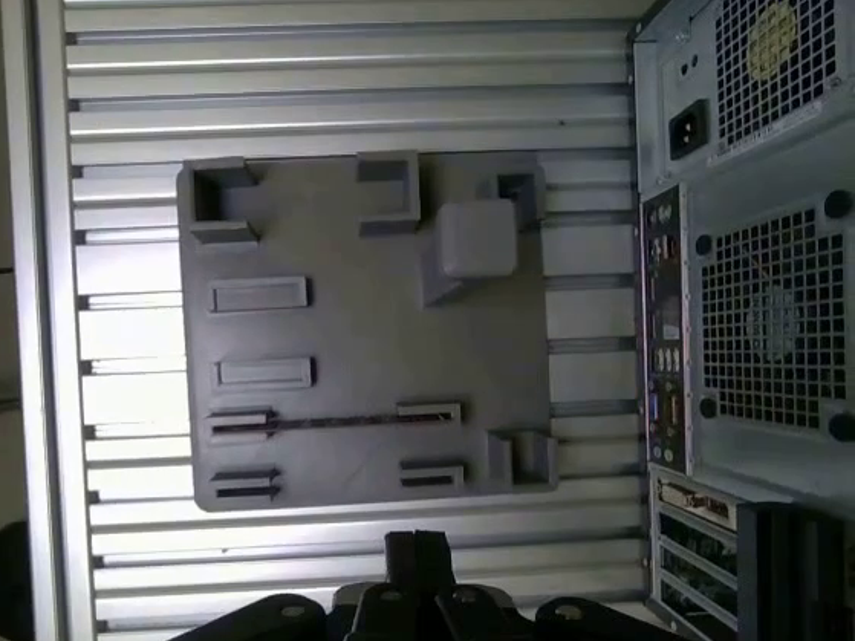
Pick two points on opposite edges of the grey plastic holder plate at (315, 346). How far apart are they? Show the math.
Physical size: about 21.4 cm
Opposite edges: (187, 336), (545, 321)
Apparent size = sqrt((545 - 187)^2 + (336 - 321)^2) = 358 px
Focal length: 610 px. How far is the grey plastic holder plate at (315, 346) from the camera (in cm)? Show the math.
Depth = focal length * physical size / apparent size = 610 * 21.4 / 358 = 36.5 cm
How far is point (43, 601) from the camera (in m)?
0.36
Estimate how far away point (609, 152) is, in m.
0.37
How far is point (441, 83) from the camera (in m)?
0.37
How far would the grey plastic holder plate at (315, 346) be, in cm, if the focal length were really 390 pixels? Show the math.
Depth = focal length * physical size / apparent size = 390 * 21.4 / 358 = 23.3 cm
